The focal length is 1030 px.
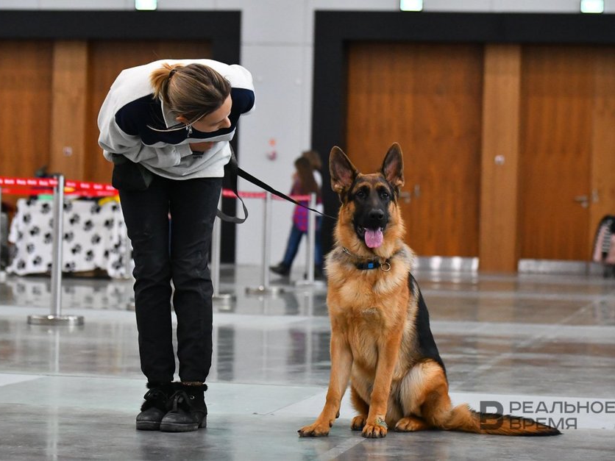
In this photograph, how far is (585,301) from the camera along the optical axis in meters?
12.3

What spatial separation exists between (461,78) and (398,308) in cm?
1678

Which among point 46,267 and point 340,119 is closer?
point 46,267

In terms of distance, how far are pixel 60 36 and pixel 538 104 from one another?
9.73 metres

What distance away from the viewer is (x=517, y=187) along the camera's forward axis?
66.1 feet

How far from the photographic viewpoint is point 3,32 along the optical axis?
2121cm

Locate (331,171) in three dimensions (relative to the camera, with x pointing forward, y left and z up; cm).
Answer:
(441, -10, 25)

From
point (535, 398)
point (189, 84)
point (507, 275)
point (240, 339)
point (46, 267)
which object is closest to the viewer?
point (189, 84)

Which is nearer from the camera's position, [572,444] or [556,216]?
[572,444]

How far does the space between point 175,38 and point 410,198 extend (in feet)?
18.9

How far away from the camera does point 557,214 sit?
20.3 metres

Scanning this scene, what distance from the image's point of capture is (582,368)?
643 cm

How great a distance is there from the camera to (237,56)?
20556mm

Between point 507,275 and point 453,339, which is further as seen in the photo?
point 507,275

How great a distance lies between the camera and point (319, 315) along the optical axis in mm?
9796

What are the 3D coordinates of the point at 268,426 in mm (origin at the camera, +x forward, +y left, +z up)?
(4325, 165, -822)

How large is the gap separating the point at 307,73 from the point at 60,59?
17.1ft

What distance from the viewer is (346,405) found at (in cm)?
504

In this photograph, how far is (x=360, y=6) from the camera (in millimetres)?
20400

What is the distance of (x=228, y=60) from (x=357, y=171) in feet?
54.1

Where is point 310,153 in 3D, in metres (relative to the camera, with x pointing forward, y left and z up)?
(16.44, -0.05, 1.23)

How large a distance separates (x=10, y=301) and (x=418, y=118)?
11.8 m

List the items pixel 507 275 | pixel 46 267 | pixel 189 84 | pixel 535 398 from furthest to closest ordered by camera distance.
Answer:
1. pixel 507 275
2. pixel 46 267
3. pixel 535 398
4. pixel 189 84
